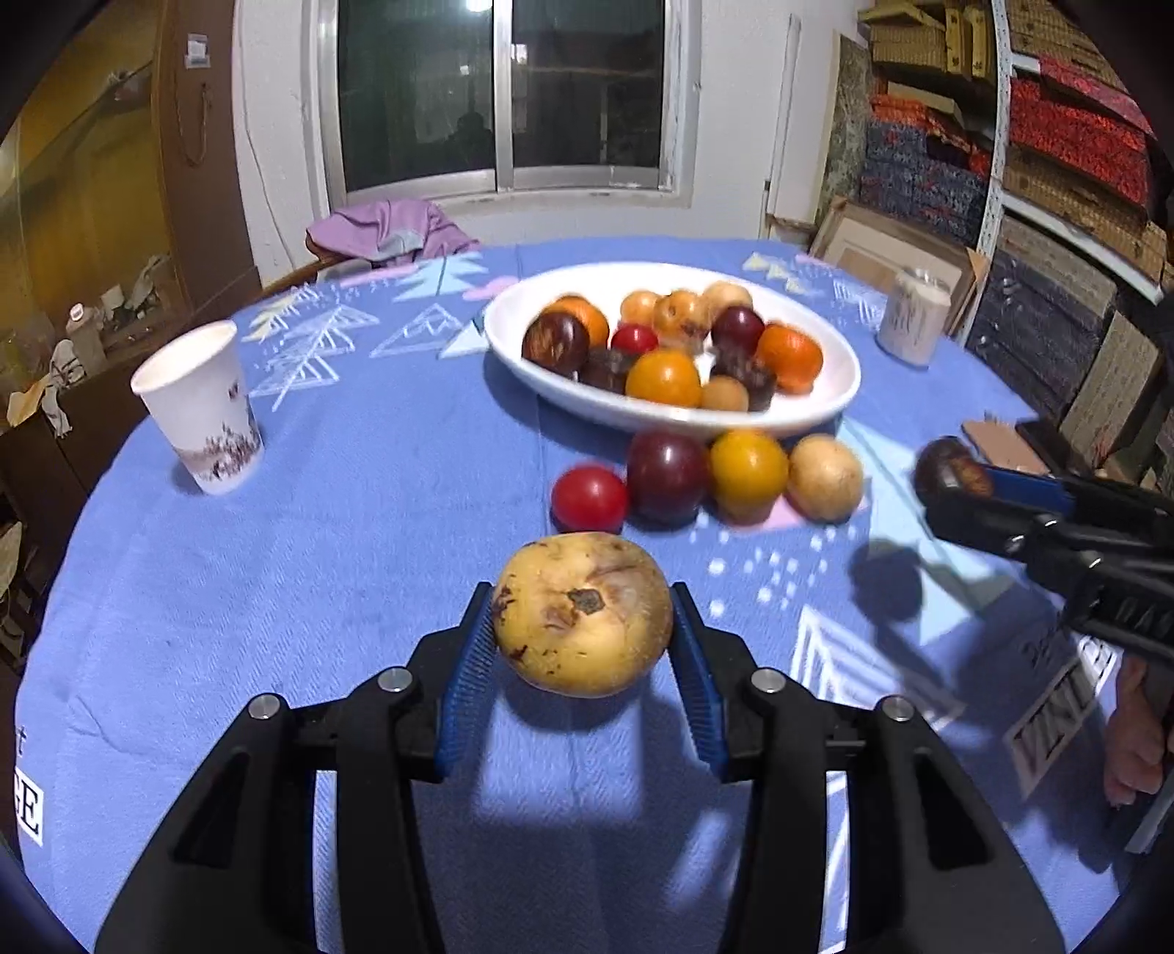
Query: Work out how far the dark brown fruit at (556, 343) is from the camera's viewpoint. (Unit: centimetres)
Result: 22.7 cm
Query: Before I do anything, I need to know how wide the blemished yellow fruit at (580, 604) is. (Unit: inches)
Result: 1.7 in
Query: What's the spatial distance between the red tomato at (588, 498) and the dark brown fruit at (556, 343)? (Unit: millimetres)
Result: 95 mm
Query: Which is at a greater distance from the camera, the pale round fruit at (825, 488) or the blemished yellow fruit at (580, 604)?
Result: the pale round fruit
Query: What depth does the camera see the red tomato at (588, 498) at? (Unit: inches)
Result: 6.9 in
